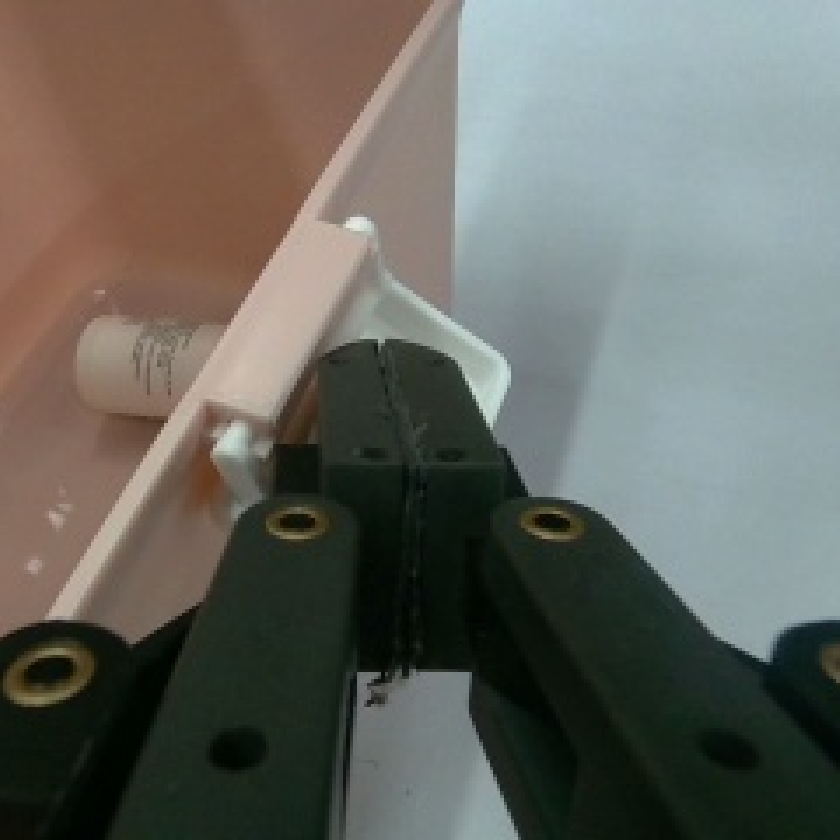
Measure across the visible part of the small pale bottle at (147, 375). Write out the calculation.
True size: about 2.9 cm
Edges: (144, 414), (152, 320)
Apparent size = sqrt((152 - 144)^2 + (414 - 320)^2) = 94 px
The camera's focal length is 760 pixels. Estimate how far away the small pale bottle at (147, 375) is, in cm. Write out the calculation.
Depth = focal length * true size / apparent size = 760 * 2.9 / 94 = 23.4 cm
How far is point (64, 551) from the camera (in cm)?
22.3
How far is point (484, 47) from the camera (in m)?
0.355
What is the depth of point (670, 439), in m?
0.222
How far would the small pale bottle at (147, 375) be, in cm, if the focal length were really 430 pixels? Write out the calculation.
Depth = focal length * true size / apparent size = 430 * 2.9 / 94 = 13.3 cm
